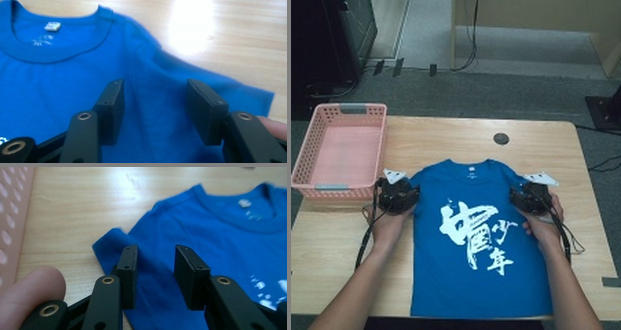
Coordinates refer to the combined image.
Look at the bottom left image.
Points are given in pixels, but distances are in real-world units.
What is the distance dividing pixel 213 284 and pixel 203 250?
85 mm

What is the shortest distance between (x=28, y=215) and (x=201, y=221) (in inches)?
7.08

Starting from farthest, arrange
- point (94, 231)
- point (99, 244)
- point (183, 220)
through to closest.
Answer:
point (183, 220), point (94, 231), point (99, 244)

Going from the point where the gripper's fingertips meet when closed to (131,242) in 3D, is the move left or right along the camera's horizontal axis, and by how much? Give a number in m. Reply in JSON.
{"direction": "left", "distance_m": 0.019}

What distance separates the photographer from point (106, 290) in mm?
60

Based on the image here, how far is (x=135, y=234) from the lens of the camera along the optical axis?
0.452 ft

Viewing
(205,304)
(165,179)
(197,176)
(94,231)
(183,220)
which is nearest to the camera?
(205,304)

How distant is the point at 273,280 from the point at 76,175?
0.248 meters

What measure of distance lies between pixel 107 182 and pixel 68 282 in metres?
0.133

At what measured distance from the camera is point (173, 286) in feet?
0.335

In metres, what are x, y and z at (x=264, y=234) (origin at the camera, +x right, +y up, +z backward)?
(0.148, 0.018, -0.178)

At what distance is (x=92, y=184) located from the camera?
17.9cm

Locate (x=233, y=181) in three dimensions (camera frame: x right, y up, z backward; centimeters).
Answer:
(14.9, 11.1, -24.3)

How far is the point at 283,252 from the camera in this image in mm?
165

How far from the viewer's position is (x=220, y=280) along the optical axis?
0.068 metres

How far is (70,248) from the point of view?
0.417 feet

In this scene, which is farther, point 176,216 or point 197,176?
point 197,176

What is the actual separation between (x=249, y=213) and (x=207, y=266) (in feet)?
0.571

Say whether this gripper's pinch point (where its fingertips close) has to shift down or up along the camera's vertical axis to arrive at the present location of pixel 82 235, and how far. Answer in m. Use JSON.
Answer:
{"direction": "up", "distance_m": 0.020}

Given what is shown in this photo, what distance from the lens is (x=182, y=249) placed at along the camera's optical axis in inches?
3.74

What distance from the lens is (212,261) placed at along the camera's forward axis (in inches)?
5.48

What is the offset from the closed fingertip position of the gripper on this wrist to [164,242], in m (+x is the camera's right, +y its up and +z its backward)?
(0.010, 0.014, -0.025)

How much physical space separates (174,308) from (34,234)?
0.433 feet

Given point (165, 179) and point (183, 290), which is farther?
point (165, 179)

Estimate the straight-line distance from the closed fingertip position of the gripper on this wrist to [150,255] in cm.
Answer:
0.5

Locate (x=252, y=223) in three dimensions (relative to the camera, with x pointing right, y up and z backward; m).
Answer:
(0.137, 0.031, -0.184)

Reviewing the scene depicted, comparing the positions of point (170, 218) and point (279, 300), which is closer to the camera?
point (279, 300)
